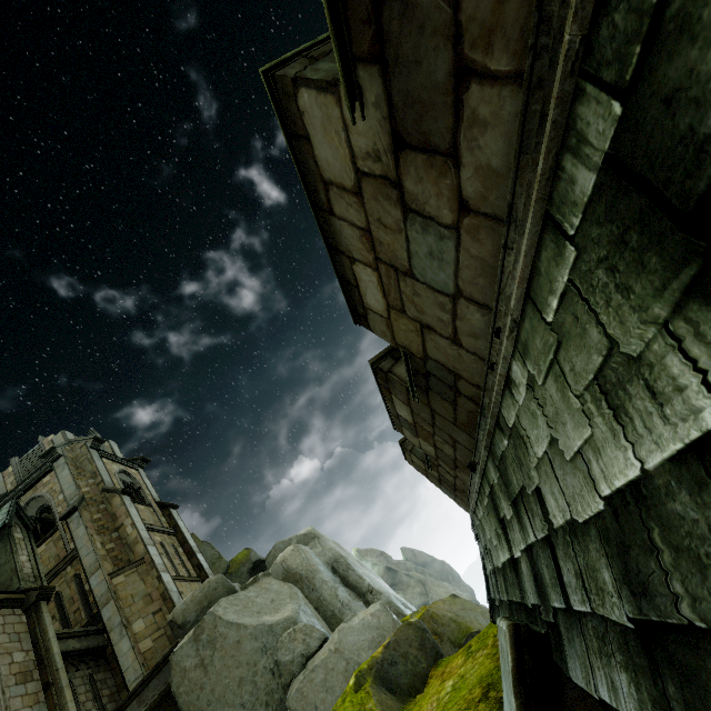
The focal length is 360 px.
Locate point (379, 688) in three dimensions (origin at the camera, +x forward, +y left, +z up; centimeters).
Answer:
(714, -48, -668)

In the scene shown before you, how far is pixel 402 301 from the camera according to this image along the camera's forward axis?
320cm

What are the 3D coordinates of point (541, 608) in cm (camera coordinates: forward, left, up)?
(284, -149, -202)

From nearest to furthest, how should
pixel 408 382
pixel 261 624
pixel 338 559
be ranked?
1. pixel 408 382
2. pixel 261 624
3. pixel 338 559

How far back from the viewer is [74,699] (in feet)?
41.4

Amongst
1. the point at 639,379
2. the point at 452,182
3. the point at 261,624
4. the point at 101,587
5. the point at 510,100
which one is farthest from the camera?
the point at 101,587

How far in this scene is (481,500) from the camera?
498 centimetres

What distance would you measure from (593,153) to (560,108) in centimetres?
21

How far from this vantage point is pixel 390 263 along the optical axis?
2.88 meters

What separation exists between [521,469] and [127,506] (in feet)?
74.4

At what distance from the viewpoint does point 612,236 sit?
1032 mm

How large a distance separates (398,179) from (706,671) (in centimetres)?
237

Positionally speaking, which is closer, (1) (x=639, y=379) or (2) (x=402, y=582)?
(1) (x=639, y=379)

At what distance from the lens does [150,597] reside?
52.9 ft

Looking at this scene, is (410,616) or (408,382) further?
(410,616)

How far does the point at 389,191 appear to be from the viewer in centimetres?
226

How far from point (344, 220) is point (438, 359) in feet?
5.16

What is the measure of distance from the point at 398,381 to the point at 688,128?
4.40 m

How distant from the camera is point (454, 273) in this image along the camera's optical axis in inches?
93.5

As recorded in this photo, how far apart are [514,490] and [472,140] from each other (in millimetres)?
2612

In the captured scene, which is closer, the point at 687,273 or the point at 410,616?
the point at 687,273

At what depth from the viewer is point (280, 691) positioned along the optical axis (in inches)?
460

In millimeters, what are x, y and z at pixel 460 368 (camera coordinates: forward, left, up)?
(3293, -972, -118)
